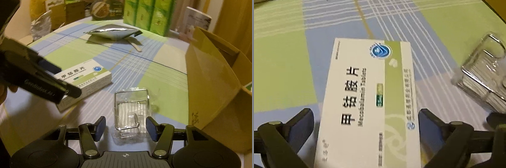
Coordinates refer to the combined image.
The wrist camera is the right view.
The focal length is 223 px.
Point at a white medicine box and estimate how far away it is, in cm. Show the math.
Location: (371, 101)
Opposite edges: (323, 104), (416, 108)
Size in pixels = √((416 − 323)² + (108 − 104)²) = 93 px
True size ≈ 6.1 cm
Depth = focal length × true size ÷ size in pixels = 223 × 6.1 ÷ 93 = 14.6 cm
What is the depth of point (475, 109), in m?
0.189
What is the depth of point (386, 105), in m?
0.141
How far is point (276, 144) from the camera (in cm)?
7.9
